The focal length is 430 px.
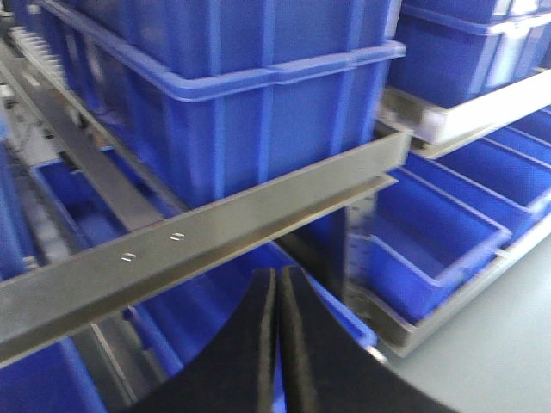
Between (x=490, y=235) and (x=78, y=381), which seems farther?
(x=490, y=235)

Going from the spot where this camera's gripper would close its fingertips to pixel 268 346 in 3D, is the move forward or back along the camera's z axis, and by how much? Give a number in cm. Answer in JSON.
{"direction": "back", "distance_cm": 4.2}

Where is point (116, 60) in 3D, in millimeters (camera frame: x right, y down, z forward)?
(-218, -181, 588)

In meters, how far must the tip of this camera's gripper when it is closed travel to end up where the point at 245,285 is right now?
0.921

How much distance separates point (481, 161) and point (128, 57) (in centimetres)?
136.6

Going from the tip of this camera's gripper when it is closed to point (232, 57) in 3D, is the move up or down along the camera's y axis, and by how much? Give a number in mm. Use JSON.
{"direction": "up", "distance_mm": 179}

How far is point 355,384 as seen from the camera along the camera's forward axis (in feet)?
0.214

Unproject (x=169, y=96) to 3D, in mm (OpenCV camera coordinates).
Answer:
(-123, -110, 493)

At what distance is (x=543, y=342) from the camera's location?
4.324 ft

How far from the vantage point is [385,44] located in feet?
2.013

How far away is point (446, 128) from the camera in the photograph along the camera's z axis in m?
0.824

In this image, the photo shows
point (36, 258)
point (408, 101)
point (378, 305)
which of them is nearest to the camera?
point (36, 258)

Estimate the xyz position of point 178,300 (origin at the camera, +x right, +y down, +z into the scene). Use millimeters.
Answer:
(-230, 259, 1016)

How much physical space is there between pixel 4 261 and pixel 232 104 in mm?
276

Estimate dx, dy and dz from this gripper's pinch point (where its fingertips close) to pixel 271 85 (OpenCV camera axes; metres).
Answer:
(-0.005, -0.156, 0.381)

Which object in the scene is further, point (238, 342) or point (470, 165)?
point (470, 165)

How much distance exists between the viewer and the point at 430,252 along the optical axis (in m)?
1.294

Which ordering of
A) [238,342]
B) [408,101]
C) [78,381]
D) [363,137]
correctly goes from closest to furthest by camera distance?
[238,342] → [363,137] → [78,381] → [408,101]

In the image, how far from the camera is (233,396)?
2.41 inches

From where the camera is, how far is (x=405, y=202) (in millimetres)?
1383

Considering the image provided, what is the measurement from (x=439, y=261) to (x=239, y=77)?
1.011m

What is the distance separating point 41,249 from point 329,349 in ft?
1.592

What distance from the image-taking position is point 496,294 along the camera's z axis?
1.436m

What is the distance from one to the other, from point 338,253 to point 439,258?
1.501ft

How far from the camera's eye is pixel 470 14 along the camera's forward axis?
0.775 metres

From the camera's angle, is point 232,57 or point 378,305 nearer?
point 232,57

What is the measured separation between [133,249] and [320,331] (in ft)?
1.410
